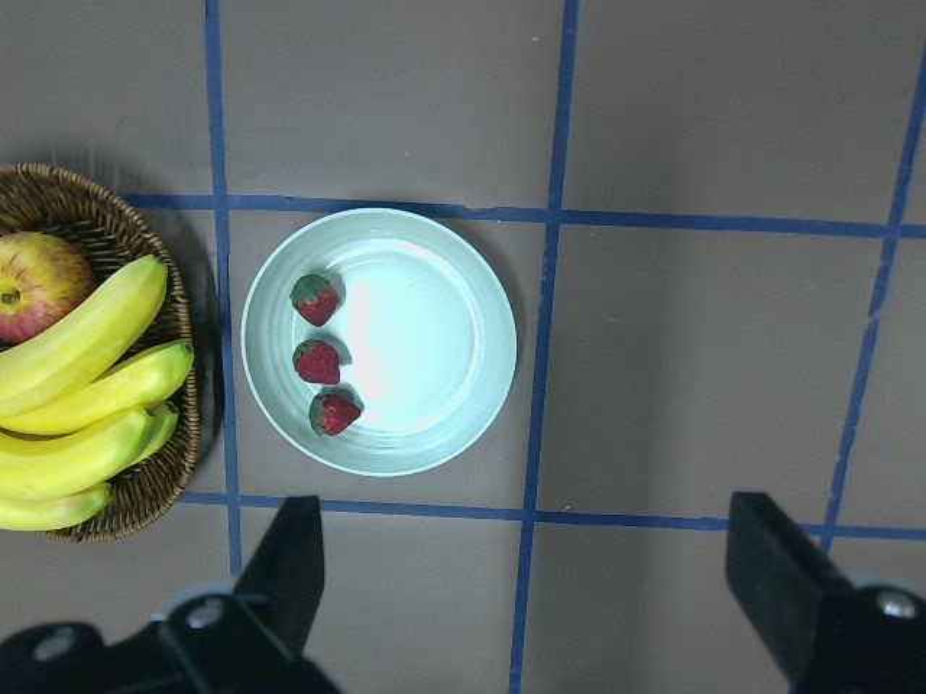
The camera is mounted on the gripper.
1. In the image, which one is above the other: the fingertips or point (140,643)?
the fingertips
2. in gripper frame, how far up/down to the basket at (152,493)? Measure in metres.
0.145 metres down
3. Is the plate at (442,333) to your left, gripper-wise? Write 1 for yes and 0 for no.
1
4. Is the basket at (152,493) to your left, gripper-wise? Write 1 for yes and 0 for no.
1
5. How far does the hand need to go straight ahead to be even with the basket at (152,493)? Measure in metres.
0.325 metres
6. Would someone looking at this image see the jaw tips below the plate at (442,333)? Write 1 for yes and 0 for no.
1
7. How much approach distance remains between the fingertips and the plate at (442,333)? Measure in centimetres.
34.0 centimetres
